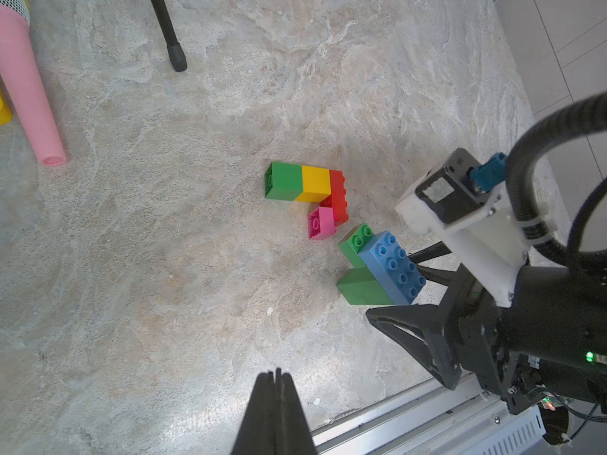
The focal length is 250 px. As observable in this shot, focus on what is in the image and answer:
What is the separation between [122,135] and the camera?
10.13 inches

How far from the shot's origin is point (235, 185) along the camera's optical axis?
0.972ft

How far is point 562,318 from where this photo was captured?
158mm

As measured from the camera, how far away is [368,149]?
397 millimetres

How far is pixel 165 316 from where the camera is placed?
234mm

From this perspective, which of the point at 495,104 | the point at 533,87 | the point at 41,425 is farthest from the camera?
the point at 533,87

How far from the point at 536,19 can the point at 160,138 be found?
0.843m

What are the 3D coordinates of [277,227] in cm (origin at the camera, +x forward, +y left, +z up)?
(30.6, 3.3, -0.1)

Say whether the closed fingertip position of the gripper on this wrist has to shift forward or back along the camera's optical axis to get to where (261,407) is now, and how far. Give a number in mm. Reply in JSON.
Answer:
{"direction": "back", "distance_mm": 23}

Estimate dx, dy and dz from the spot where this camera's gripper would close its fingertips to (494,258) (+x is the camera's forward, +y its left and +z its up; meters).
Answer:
(0.082, -0.130, 0.036)

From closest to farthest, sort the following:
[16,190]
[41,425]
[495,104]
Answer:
[41,425] < [16,190] < [495,104]

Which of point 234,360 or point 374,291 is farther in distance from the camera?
point 374,291

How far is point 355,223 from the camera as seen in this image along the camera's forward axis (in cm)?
35.5

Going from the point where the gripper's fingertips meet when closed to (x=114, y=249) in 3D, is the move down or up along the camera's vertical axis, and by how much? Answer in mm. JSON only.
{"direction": "up", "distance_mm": 35}

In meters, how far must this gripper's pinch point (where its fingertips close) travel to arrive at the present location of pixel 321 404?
0.229

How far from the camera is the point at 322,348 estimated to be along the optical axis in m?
0.294

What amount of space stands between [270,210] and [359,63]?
0.293 metres

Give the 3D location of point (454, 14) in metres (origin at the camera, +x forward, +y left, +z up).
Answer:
(0.593, -0.312, 0.417)

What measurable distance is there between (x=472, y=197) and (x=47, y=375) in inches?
13.51

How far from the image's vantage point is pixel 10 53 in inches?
8.19

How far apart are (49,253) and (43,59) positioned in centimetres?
19.3

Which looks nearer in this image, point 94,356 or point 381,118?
point 94,356

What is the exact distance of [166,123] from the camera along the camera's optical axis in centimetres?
28.1

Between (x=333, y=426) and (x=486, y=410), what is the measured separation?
0.797ft

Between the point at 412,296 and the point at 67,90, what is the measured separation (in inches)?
15.73

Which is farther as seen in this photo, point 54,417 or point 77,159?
point 77,159

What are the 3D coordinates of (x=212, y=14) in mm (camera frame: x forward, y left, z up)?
(342, 124, 267)
